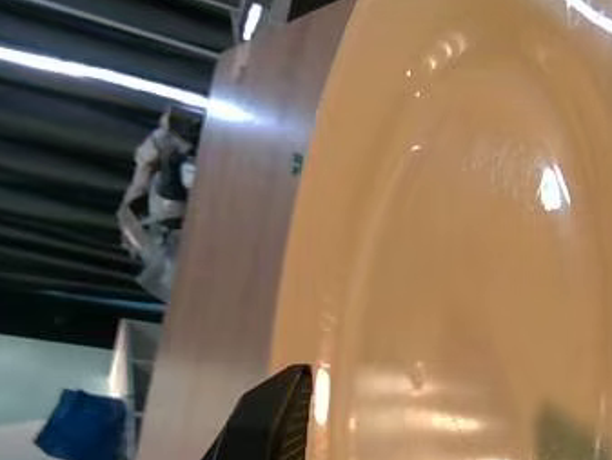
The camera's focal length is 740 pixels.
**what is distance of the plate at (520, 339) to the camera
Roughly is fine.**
0.13 m from the camera.

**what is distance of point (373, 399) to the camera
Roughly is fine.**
0.19 m from the camera.

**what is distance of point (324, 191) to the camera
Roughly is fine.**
0.23 m from the camera.

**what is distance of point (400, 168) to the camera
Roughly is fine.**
0.20 m from the camera.

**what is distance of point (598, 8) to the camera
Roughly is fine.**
0.09 m from the camera.

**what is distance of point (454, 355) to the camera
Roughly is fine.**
0.16 m from the camera.

